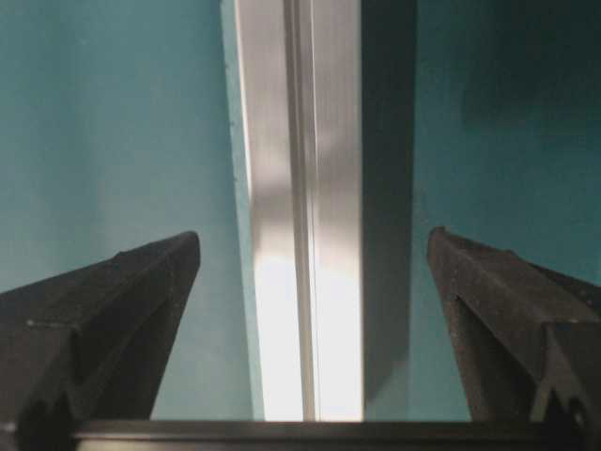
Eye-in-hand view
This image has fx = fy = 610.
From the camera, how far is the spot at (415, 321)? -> 23.0 cm
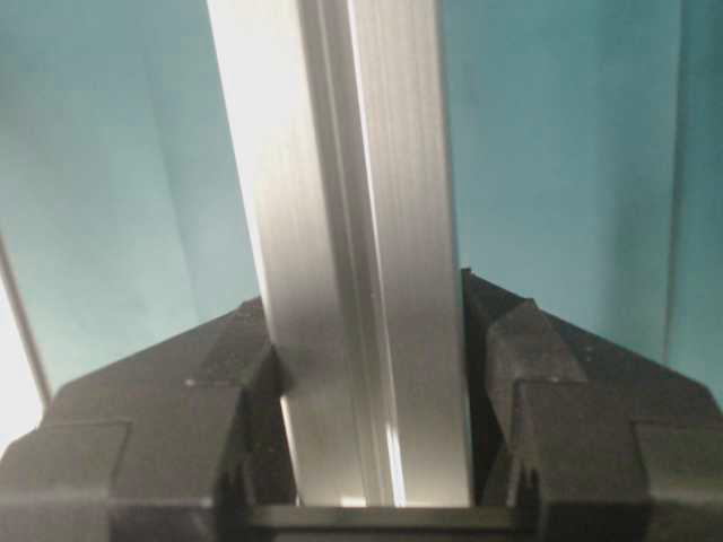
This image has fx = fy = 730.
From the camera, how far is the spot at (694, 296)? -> 48.5 cm
